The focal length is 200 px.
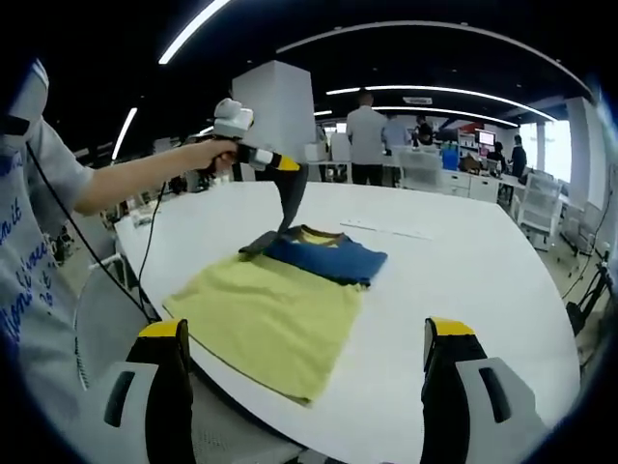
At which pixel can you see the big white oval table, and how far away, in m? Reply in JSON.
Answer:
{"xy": [463, 261], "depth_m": 0.392}

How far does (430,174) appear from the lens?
162.0 cm

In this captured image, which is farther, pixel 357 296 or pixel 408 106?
pixel 408 106

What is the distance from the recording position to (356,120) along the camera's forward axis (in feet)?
6.110

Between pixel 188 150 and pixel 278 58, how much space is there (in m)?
3.381

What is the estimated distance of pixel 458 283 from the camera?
0.331 metres

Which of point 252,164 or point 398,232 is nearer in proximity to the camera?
point 252,164

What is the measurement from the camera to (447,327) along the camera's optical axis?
0.081 metres

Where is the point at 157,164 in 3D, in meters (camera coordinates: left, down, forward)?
(0.250, -0.114, 0.265)

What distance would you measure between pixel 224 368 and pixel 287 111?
133.01 inches

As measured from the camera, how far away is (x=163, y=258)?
0.555 meters

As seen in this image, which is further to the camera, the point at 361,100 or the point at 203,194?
the point at 361,100

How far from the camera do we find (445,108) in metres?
4.071

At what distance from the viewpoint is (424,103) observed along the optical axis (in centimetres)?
437.2

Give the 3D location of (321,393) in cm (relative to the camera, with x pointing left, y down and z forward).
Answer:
(-1.9, 19.9, 19.4)

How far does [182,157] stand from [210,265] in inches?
12.17

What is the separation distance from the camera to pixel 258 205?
0.974 metres

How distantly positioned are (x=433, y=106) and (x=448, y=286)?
6.430 m
